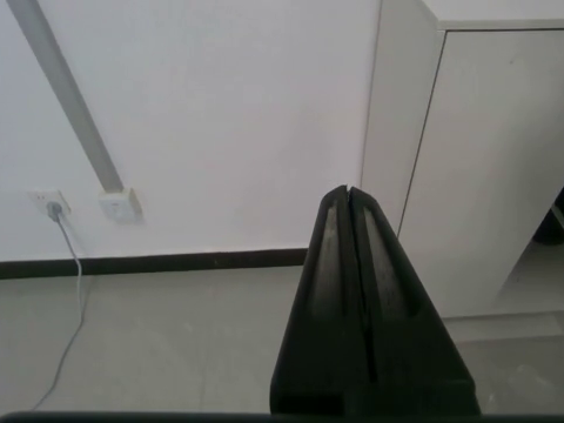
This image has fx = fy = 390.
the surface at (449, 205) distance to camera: 53.2cm
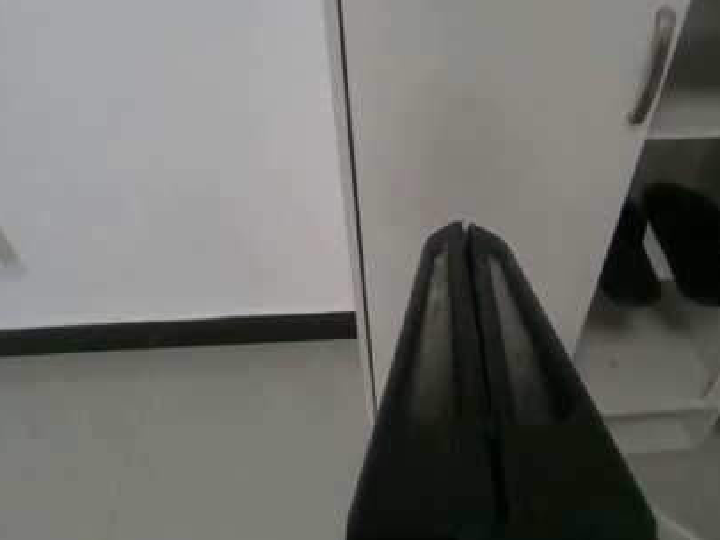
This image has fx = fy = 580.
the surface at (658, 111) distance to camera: 51.6cm
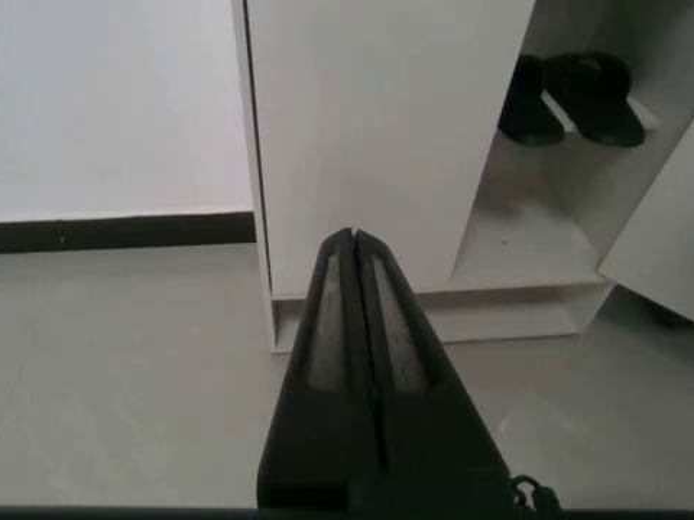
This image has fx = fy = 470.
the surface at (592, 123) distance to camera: 53.9cm
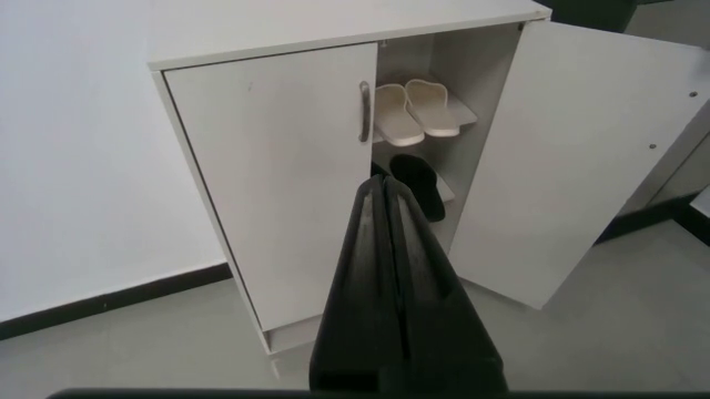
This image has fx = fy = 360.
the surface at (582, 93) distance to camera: 49.5cm
